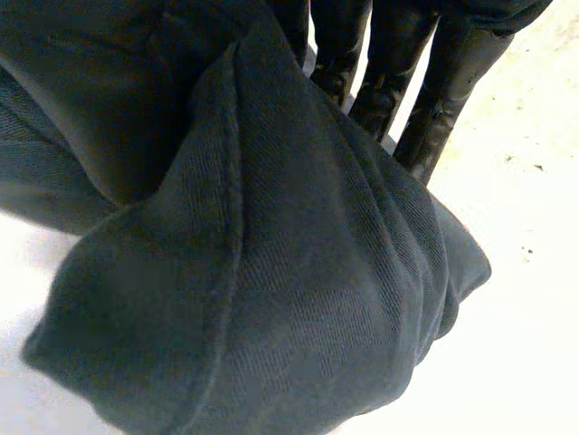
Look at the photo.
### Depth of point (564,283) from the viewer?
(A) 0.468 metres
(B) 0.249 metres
A

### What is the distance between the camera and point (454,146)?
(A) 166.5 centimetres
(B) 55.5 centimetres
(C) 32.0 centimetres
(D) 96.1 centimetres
B

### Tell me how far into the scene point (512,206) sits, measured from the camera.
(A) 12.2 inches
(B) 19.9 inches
B

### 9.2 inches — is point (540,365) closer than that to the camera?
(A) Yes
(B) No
B

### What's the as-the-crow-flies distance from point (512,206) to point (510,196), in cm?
1.5 centimetres.

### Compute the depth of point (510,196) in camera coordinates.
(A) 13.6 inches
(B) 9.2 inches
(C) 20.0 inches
C

